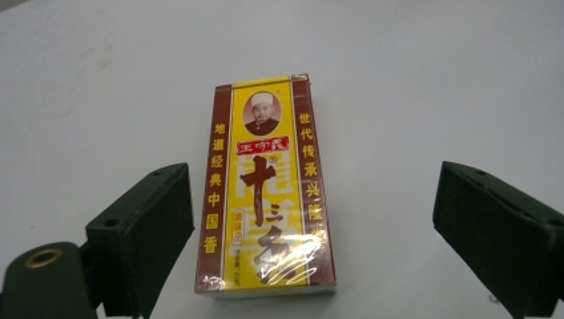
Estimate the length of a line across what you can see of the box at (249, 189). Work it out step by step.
Physical size ≈ 5.6 cm
Endpoints: (205, 194), (322, 181)
Size in the image = sqrt((322 - 205)^2 + (194 - 181)^2) = 118 px
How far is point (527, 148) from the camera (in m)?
0.155
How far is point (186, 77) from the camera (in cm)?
22.3
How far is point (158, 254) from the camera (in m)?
0.073
